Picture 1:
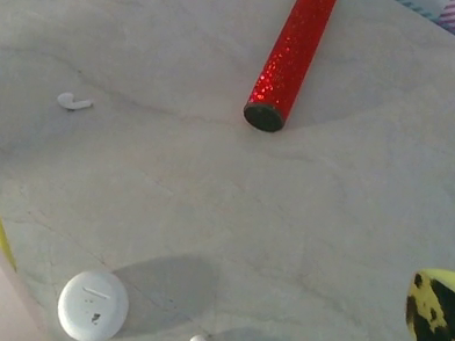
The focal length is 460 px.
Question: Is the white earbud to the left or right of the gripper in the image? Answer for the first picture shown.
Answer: left

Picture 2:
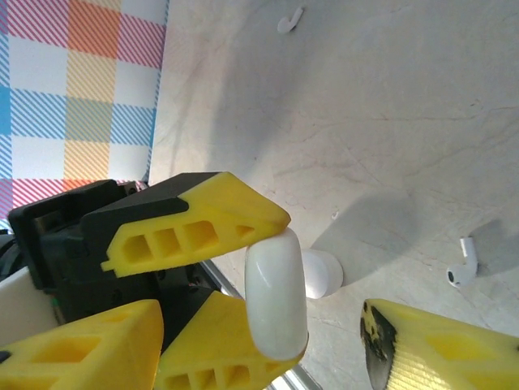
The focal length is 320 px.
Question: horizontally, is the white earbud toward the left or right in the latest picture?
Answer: right

